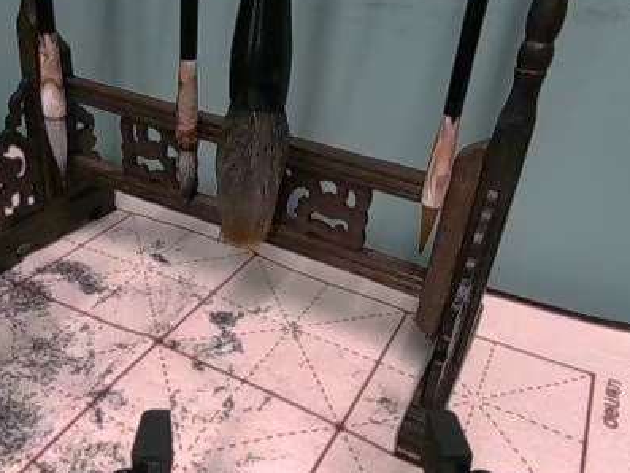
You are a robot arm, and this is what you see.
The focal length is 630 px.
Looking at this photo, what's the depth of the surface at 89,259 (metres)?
approx. 0.371 m
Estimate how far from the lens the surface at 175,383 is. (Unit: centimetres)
approx. 29.3 cm
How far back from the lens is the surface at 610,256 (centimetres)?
approx. 35.9 cm
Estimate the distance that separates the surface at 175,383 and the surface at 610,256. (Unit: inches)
approx. 9.7 in
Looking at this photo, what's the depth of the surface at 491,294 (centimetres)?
approx. 38.5 cm
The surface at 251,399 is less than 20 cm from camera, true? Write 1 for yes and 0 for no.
0
